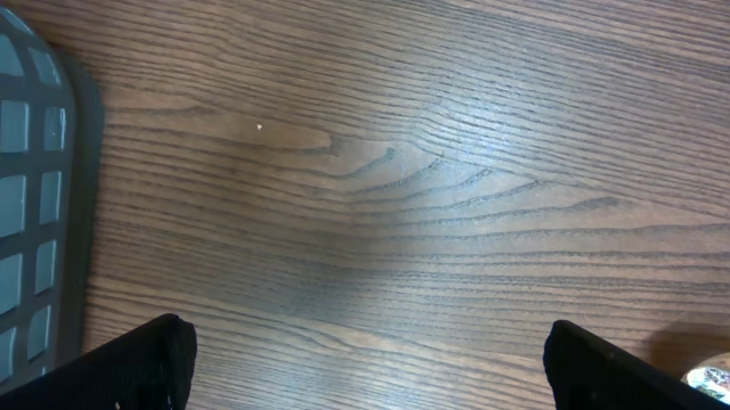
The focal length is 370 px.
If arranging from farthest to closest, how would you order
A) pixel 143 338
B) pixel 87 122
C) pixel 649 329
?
pixel 649 329 > pixel 87 122 > pixel 143 338

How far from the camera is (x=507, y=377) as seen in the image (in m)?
0.255

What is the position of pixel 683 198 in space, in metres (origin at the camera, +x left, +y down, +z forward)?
(-0.205, -0.005, 0.237)

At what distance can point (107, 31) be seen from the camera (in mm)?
220

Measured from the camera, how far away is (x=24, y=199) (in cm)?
16.5

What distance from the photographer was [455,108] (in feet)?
0.747

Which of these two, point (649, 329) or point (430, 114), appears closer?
point (430, 114)

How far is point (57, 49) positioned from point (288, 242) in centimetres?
18.1

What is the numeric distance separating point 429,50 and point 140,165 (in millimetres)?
193

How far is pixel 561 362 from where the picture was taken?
0.289 ft

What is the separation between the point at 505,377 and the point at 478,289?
0.068 m

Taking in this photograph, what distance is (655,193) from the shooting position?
0.775 ft

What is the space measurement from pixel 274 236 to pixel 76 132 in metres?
0.129

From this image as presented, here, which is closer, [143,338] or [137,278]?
[143,338]

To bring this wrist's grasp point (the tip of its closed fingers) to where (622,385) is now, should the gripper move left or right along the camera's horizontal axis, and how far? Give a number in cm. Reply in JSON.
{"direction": "right", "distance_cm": 4.8}

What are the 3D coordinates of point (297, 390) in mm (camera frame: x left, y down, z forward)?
(49, 128, 256)

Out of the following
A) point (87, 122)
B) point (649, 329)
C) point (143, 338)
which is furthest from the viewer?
point (649, 329)

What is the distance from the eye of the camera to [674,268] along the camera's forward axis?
24.4cm

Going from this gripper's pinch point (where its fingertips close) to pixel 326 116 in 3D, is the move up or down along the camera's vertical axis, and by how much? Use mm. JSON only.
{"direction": "up", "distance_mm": 89}

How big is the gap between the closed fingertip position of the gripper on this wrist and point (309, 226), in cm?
14.9

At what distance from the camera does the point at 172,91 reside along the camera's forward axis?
225mm

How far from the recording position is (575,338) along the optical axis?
8.3 cm

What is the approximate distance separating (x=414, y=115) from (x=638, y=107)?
0.140 meters

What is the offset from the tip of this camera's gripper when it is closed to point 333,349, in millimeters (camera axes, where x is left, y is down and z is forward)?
(22, 63, 156)

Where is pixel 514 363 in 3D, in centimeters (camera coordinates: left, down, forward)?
(-10.2, 10.9, 25.4)

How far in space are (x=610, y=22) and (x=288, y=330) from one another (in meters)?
0.281
